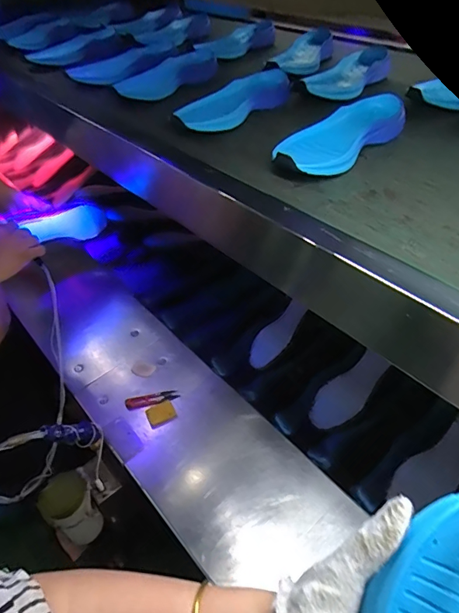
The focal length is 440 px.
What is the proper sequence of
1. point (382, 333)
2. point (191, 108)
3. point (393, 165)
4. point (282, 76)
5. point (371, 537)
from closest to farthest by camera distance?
point (371, 537)
point (393, 165)
point (191, 108)
point (282, 76)
point (382, 333)

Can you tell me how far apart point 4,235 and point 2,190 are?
1.905 feet

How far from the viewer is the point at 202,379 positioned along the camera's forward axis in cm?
87.6

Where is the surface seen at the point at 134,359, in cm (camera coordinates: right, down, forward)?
(-20.5, 11.3, 93.4)

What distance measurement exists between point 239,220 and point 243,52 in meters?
0.432

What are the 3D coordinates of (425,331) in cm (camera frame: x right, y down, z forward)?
(40.5, 5.2, 90.0)

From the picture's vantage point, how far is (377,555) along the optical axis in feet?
0.913

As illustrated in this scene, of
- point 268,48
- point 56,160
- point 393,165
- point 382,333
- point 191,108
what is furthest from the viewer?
point 56,160

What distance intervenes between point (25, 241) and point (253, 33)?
0.797m

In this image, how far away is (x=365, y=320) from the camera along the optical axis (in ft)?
3.077

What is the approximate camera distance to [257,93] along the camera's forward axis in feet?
2.505

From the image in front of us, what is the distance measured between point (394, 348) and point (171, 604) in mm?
732

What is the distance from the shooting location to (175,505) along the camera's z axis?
27.59 inches

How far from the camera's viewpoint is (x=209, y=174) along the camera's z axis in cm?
61.1

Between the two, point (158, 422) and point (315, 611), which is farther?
point (158, 422)

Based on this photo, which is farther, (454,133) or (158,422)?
(158,422)

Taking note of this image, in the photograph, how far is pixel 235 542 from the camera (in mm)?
649

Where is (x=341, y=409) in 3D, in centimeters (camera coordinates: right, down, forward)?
(21.6, 19.9, 84.2)

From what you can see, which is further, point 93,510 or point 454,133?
point 93,510

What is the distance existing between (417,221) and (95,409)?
659 millimetres

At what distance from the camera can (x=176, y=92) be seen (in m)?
0.902

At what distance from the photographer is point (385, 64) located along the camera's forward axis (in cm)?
89.2

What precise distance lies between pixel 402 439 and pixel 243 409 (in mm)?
289
